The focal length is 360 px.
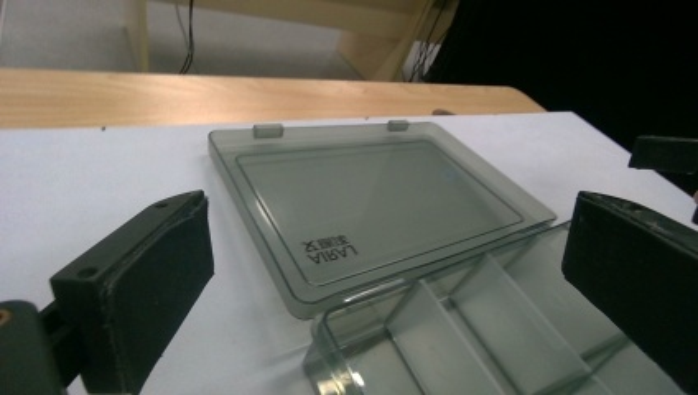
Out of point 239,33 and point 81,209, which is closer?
point 81,209

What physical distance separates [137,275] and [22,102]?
0.871 ft

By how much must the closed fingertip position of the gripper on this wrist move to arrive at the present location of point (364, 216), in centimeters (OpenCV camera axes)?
(0.0, 1.0, 12.1)

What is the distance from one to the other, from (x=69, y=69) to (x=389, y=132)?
1.611 m

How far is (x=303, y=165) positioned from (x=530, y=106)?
462 millimetres

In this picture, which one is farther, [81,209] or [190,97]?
[190,97]

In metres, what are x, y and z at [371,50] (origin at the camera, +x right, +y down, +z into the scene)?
(0.123, -0.814, 1.965)

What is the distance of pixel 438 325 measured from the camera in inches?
5.81

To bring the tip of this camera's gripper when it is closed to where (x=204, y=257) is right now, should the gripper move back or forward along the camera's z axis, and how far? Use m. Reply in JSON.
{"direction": "back", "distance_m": 0.025}

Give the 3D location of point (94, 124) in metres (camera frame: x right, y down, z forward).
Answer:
(-0.176, -0.051, 0.246)

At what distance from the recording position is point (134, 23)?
53.70 inches

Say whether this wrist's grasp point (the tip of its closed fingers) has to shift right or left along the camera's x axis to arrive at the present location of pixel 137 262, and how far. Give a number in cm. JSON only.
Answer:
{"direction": "left", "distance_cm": 4.7}

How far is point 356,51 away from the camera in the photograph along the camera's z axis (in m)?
2.075

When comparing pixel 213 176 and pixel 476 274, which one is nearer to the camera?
pixel 476 274

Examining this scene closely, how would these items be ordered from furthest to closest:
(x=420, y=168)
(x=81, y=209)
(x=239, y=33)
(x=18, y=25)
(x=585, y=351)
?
1. (x=239, y=33)
2. (x=18, y=25)
3. (x=420, y=168)
4. (x=585, y=351)
5. (x=81, y=209)

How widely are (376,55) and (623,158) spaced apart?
5.421ft

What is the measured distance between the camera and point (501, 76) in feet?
4.070

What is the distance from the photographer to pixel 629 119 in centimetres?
89.3

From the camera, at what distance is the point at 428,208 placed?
25.8 centimetres

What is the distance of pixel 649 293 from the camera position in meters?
0.070

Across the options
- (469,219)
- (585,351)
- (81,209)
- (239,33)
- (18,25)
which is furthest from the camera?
(239,33)

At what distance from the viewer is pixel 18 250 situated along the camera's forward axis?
151mm

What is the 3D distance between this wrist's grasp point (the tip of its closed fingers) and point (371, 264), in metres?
0.095

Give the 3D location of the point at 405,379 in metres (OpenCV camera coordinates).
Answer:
(0.026, 0.084, 0.164)

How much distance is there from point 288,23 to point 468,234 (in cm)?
237.5

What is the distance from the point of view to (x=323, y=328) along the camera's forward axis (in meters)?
0.125

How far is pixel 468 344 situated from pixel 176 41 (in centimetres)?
196.0
